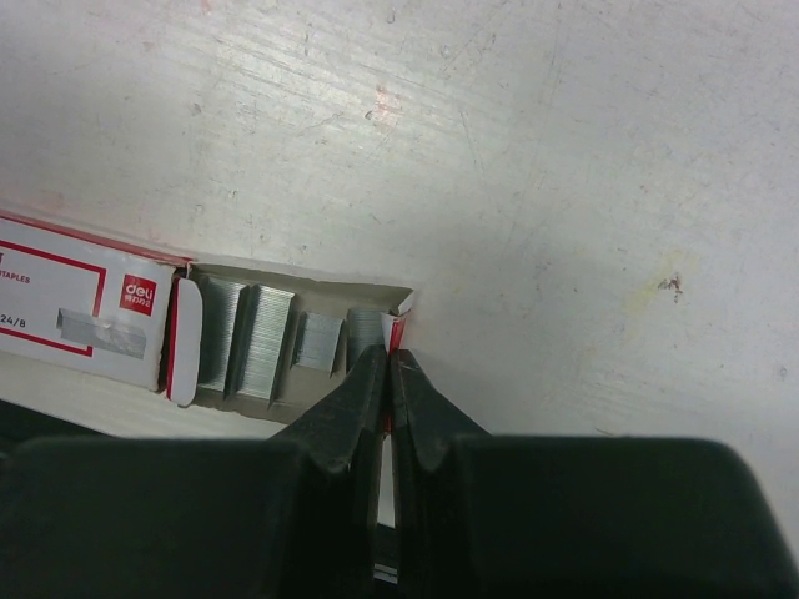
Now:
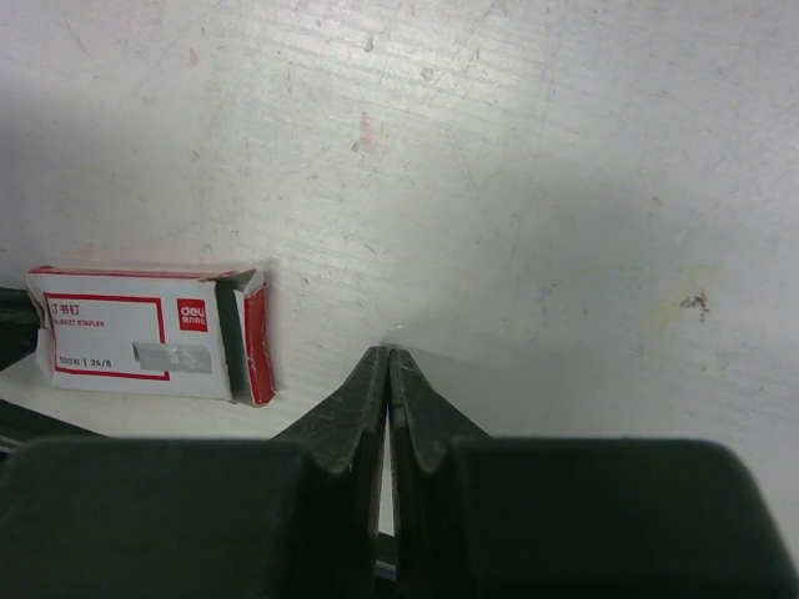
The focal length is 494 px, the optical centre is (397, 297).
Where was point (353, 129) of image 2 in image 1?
[368, 97]
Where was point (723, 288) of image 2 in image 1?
[695, 273]
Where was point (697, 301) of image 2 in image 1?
[672, 283]
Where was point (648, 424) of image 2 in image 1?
[625, 400]
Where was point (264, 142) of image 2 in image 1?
[273, 102]
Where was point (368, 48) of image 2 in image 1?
[390, 19]
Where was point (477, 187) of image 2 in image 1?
[484, 164]
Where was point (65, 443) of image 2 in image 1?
on the gripper
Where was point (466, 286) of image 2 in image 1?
[466, 260]
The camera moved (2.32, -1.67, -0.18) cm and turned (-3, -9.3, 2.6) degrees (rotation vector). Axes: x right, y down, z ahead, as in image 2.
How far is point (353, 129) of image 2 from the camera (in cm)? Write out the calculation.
Match in image 1: (368, 97)
Lens distortion: small
Corrected for the turn = (368, 97) rotated by (3, 9.3, -2.6) degrees = (439, 65)
Parallax in x = 439 - 353 = 86 px
Pixels from centre = 439 - 397 = 42 px
Depth = (focal length × move right - pixels from centre × move ahead) / parallax = (494 × 2.32 - 42 × (-0.18)) / 86 = (1146.08 - (-7.56)) / 86 = 1153.64 / 86 = 13.4 cm
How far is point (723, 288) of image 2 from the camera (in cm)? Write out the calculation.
Match in image 1: (695, 273)
Lens distortion: small
Corrected for the turn = (695, 273) rotated by (3, 9.3, -2.6) degrees = (817, 225)
Parallax in x = 817 - 723 = 94 px
Pixels from centre = 817 - 397 = 420 px
Depth = (focal length × move right - pixels from centre × move ahead) / parallax = (494 × 2.32 - 420 × (-0.18)) / 94 = (1146.08 - (-75.6)) / 94 = 1221.68 / 94 = 13.0 cm
